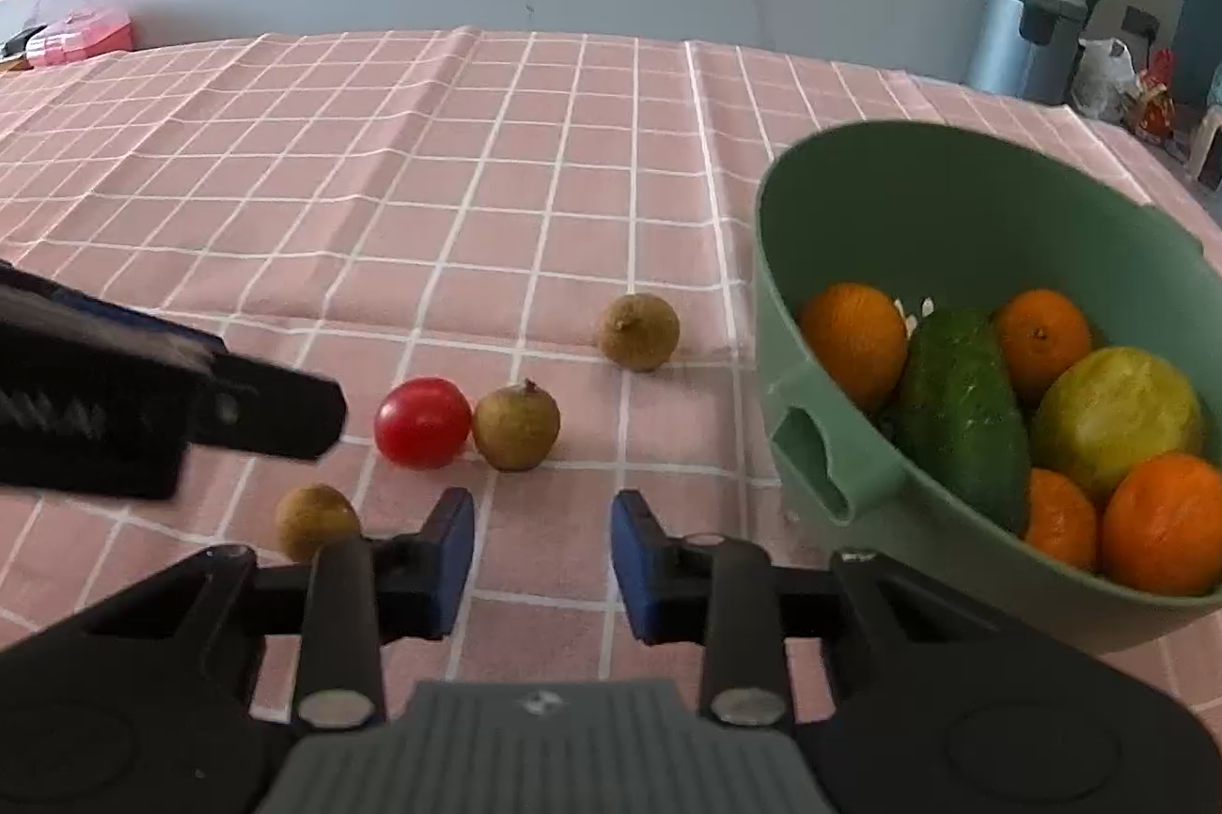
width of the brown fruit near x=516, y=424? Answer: I'd estimate 2.6cm.
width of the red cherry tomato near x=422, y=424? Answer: I'd estimate 2.9cm.
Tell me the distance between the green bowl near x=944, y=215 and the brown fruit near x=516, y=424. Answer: About 17.9cm.
